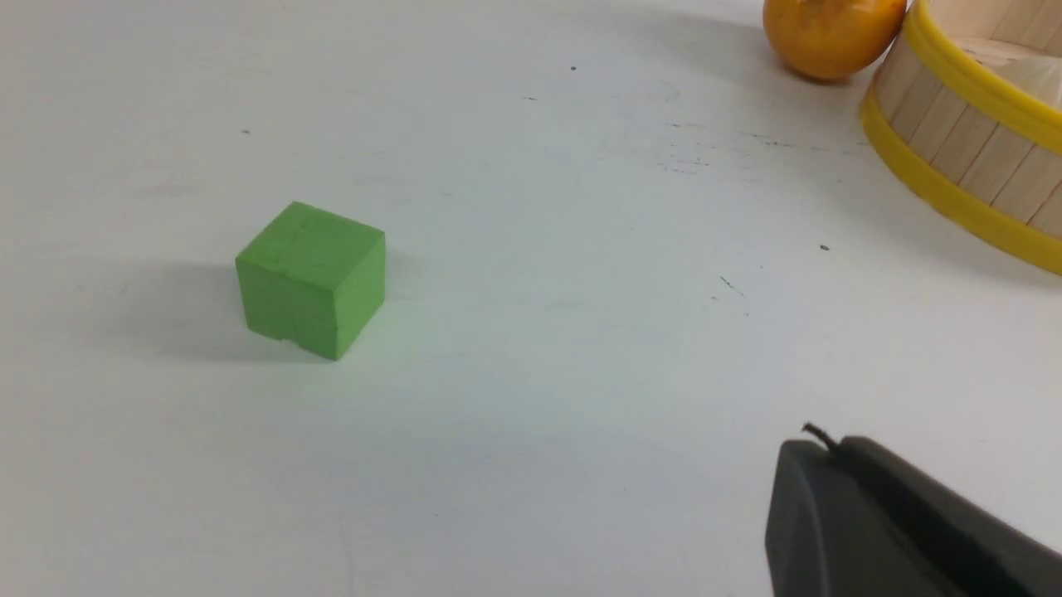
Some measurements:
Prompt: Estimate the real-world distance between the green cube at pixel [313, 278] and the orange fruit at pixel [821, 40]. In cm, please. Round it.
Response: Around 34 cm.

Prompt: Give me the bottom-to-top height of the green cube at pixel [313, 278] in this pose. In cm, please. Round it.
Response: Around 4 cm.

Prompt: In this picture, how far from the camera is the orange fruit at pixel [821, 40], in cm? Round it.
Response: Around 44 cm.

